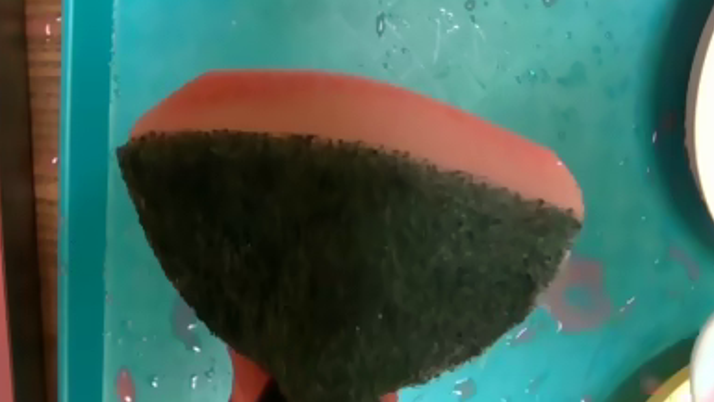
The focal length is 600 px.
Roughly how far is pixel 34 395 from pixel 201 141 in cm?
22.2

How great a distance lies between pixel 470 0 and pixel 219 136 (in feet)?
0.63

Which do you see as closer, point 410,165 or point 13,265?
point 410,165

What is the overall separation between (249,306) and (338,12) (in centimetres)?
18.1

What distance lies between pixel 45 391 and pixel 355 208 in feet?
0.79

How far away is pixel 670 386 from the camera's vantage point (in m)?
0.27

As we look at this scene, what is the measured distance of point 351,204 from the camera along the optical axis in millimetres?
66

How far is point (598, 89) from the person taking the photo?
0.811 feet

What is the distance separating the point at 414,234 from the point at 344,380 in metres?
0.02

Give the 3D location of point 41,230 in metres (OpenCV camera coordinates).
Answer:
(-0.128, 0.012, 0.235)

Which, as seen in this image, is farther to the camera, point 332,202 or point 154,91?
point 154,91

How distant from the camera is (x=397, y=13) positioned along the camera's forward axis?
0.23m

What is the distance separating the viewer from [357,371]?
0.07m

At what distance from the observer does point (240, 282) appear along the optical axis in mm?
71

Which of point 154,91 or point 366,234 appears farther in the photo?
point 154,91

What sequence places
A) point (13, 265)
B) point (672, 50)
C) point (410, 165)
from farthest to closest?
1. point (672, 50)
2. point (13, 265)
3. point (410, 165)

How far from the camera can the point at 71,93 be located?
0.21 meters

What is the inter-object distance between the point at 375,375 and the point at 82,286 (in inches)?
7.74

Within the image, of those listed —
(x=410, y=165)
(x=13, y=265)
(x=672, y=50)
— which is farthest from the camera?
(x=672, y=50)

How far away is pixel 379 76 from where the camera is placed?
237 mm

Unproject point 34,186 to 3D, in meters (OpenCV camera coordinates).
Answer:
(-0.129, -0.006, 0.231)

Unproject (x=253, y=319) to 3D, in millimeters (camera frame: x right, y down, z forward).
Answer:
(-13, 14, 72)

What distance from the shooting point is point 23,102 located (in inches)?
8.61
